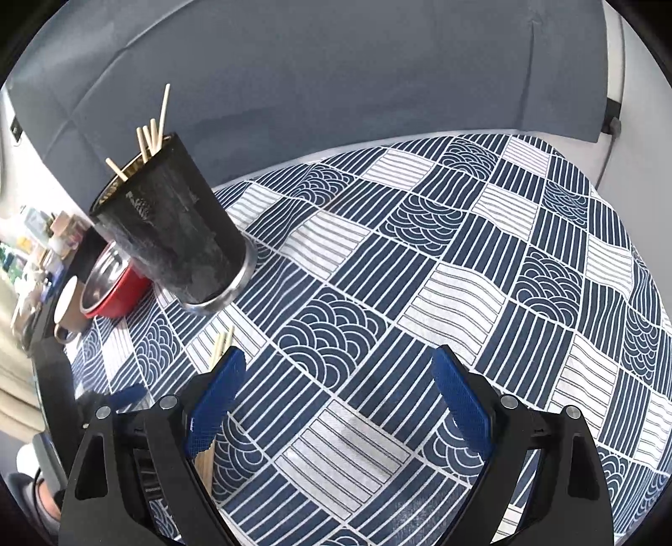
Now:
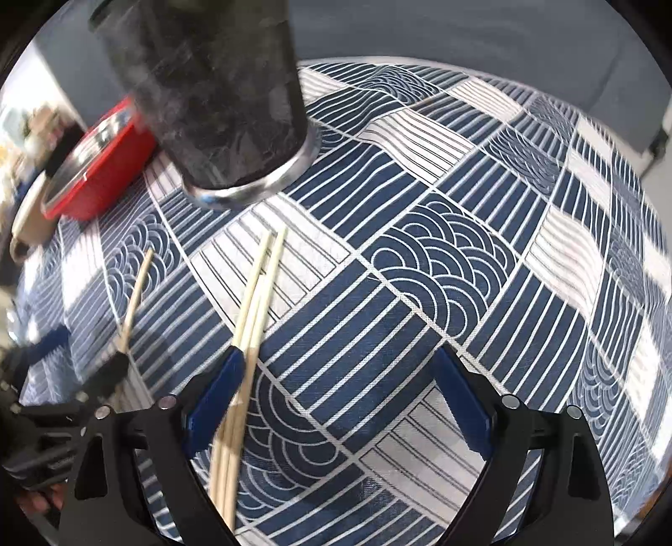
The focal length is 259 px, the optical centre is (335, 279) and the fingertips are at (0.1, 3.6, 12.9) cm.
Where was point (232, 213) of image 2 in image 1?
[207, 317]
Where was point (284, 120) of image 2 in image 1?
[221, 258]
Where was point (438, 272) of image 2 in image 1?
[321, 346]
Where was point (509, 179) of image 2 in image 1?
[397, 252]
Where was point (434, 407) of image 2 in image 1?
[316, 431]
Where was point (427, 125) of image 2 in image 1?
[333, 223]
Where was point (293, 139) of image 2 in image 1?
[232, 266]
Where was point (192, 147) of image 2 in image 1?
[172, 285]
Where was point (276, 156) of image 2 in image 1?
[224, 280]
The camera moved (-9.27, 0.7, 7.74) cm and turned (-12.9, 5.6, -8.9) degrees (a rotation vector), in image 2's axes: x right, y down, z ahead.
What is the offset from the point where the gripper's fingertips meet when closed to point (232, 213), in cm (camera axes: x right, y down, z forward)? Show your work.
Same point in image 1: (207, 317)
Lens distortion: too large to triangulate
Depth by eye ~ 15.8 cm
Right of the camera ~ -6.8 cm
Down from the camera ~ -4.4 cm
From the fingertips = (right, down, depth) - fingertips = (-6.8, -4.4, 15.8) - (0.1, 3.6, 12.9) = (-6.9, -8.0, 2.9) cm
Between the fingers? no
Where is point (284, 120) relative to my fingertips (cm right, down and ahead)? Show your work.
Same point in image 1: (221, 258)
Lens distortion: large, but it has little effect on this depth
Corrected for the turn = (221, 258) rotated by (12.9, -5.6, 8.9) degrees = (192, 173)
Parallax in x = 192 - 284 = -92 px
Pixels from centre = 192 - 335 = -143 px
Depth = (focal length * move right - pixels from centre * move ahead) / parallax = (259 * (-9.27) - (-143) * 7.74) / (-92) = (-2400.93 - (-1106.82)) / (-92) = -1294.11 / (-92) = 14.1 cm
Right of the camera ~ -3.3 cm
Down from the camera ~ -10.3 cm
From the fingertips = (right, down, depth) - fingertips = (-3.3, -10.3, 14.1) - (0.1, 3.6, 12.9) = (-3.4, -13.9, 1.2) cm
Between the fingers? no
